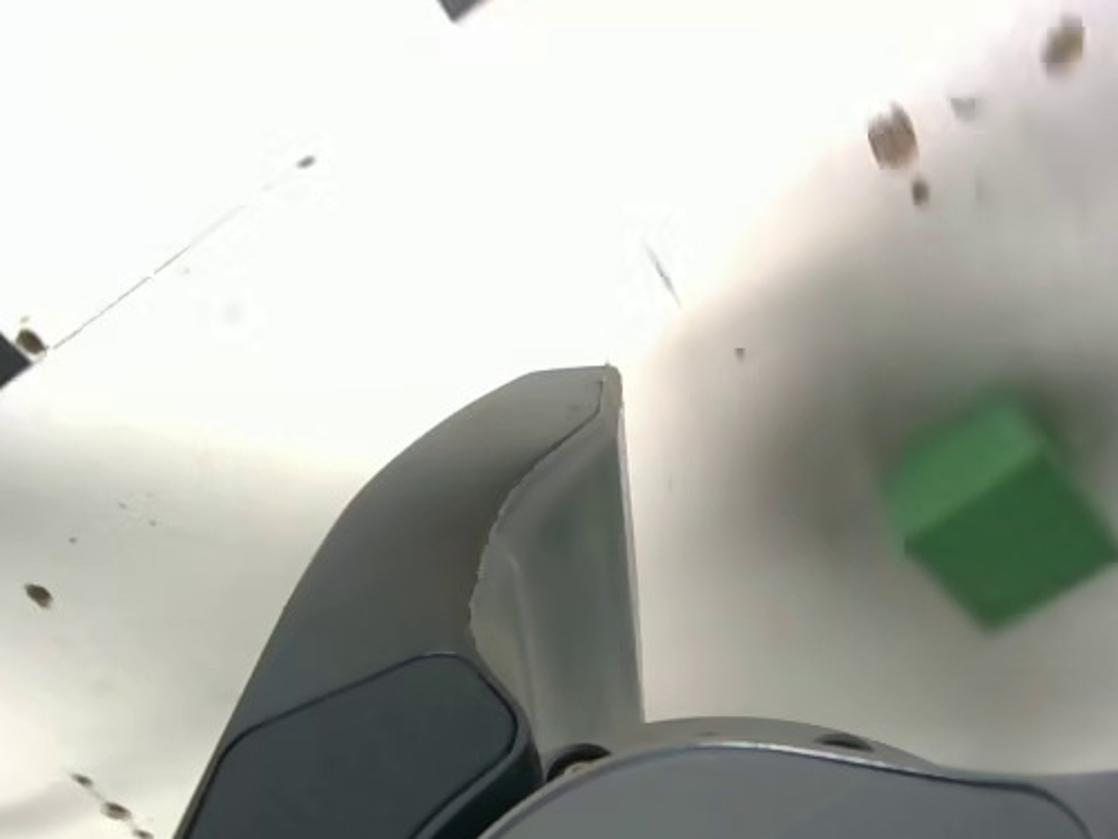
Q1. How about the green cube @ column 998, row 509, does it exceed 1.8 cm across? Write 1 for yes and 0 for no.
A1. 1

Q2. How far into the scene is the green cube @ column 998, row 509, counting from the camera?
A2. The green cube @ column 998, row 509 sits about 21.2 cm away.

